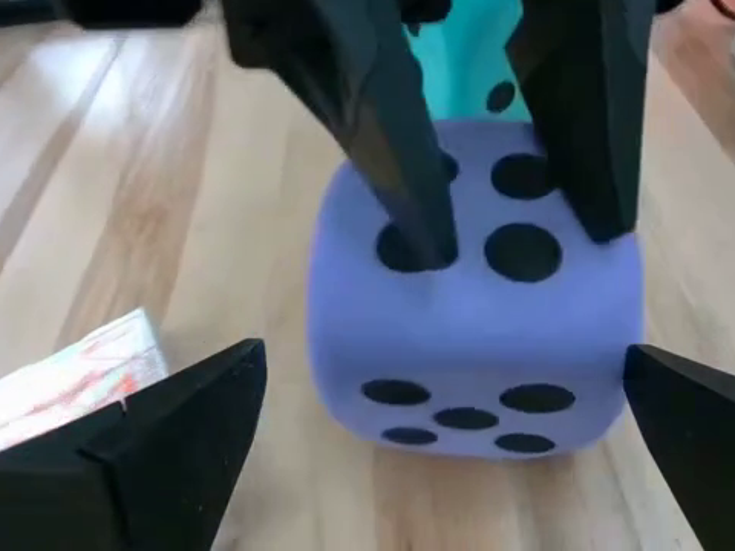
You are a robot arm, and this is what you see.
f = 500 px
the surface at [510, 268] depth (from camera):
11 cm
the surface at [530, 400] z-depth:
11 cm
camera depth of the surface at [627, 130]:
10 cm
camera-to-surface at [643, 450] distance:
15 cm
